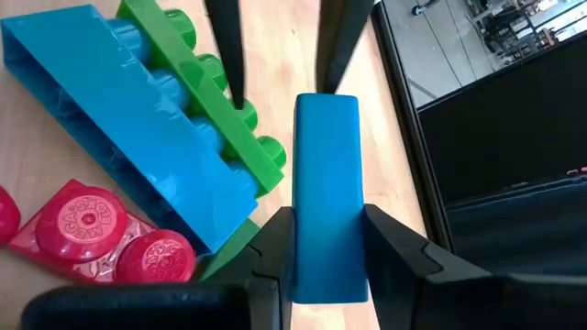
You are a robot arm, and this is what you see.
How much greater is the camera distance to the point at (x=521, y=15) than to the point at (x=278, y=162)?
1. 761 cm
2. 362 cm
2
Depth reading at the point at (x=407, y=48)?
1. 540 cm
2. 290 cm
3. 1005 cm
2
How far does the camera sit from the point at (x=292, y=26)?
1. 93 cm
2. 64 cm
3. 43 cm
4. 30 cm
4
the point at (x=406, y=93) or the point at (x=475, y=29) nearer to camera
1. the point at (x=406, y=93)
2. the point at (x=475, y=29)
1
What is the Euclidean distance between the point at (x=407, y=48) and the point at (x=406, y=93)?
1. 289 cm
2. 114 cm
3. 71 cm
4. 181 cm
1
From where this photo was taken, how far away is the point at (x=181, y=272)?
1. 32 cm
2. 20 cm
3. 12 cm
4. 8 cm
3
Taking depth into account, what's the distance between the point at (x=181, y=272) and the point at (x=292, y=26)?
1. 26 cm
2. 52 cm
1
